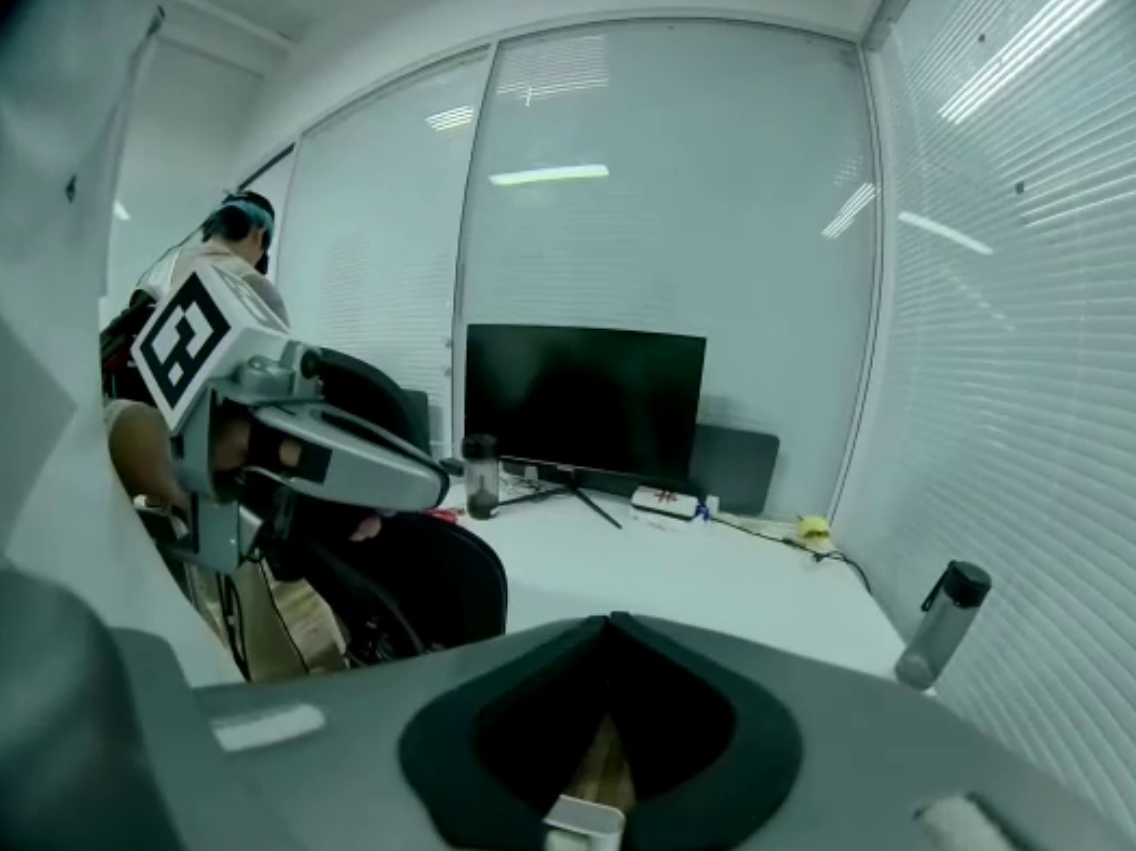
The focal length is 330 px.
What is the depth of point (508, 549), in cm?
65.1
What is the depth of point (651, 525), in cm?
80.2
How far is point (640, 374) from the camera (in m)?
0.744
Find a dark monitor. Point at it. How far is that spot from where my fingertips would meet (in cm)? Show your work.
Where the fingertips would meet: pixel (588, 610), depth: about 10.7 cm
Dark monitor: pixel (586, 400), depth: about 77.8 cm
Ahead = object depth - fingertip depth = 77.8 - 10.7 = 67.1 cm
Right of the fingertips: about -4.6 cm
Down from the fingertips: about -19.0 cm
Distance = sqrt(ahead^2 + right^2 + down^2) = sqrt(67.1^2 + (-4.6)^2 + (-19.0)^2) = 69.9 cm
